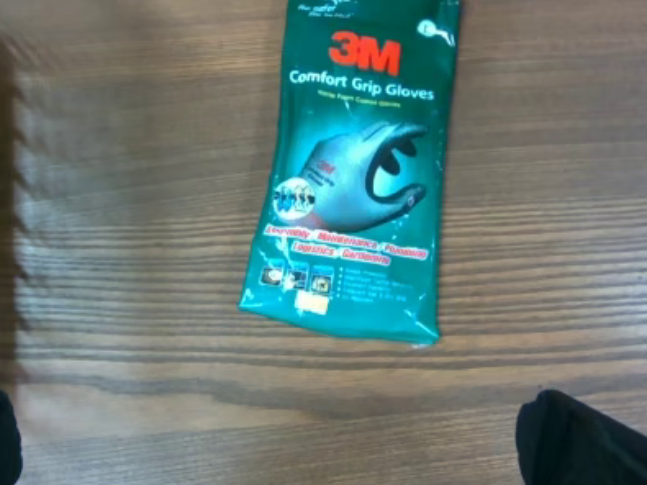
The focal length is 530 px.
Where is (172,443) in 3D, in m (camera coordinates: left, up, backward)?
(0.103, -0.137, -0.357)

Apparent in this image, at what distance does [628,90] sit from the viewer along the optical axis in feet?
1.46

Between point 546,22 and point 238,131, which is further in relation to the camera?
point 546,22

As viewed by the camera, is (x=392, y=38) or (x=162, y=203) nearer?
(x=162, y=203)

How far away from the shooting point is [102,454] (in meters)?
0.35

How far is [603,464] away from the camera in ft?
0.26

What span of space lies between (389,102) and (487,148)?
0.281 feet

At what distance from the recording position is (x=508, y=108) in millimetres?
434

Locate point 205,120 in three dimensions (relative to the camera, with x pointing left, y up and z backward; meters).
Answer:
(0.094, 0.096, -0.412)

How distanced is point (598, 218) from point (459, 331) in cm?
14.0

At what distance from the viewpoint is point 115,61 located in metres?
0.42

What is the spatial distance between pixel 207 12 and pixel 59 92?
0.14 meters

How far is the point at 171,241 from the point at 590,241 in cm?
31.3

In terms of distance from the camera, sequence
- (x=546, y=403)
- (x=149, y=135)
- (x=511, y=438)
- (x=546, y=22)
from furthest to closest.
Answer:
(x=546, y=22), (x=149, y=135), (x=511, y=438), (x=546, y=403)

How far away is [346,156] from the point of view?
15.49 inches

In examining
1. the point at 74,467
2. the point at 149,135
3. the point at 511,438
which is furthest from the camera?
the point at 149,135

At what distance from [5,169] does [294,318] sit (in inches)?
9.91

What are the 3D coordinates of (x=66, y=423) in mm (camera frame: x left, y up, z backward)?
(178, -125, -354)

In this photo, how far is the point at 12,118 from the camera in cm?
40.0

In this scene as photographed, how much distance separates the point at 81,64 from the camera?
16.36 inches

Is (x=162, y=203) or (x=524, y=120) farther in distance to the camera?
(x=524, y=120)

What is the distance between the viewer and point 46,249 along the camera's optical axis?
1.243 ft

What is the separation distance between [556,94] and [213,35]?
0.28 meters
